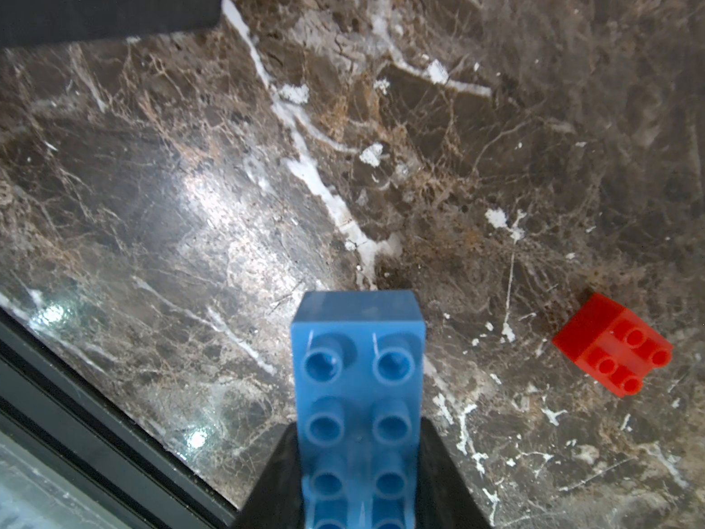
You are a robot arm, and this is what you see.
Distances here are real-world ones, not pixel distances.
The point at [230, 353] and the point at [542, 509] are 209 mm apart.
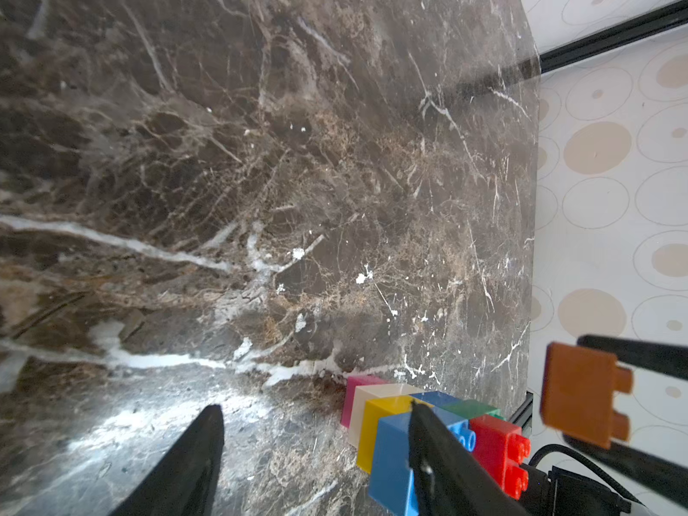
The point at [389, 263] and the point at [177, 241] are 169 mm apart.
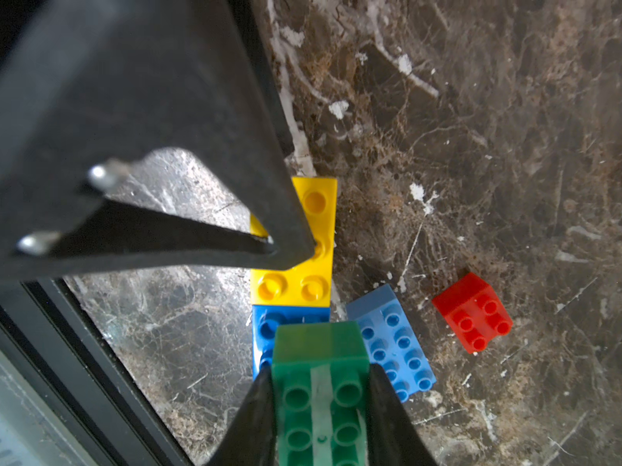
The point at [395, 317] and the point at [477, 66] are 136 mm apart.
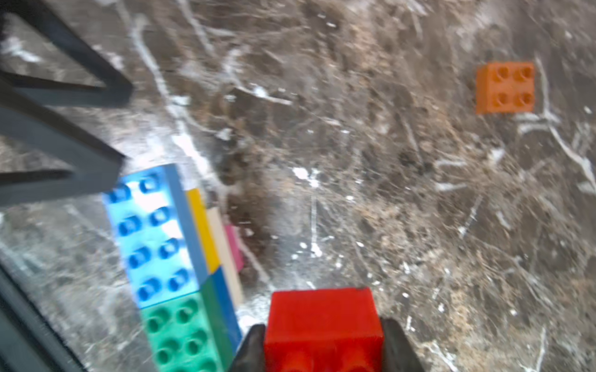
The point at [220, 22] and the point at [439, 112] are 175 mm apart.
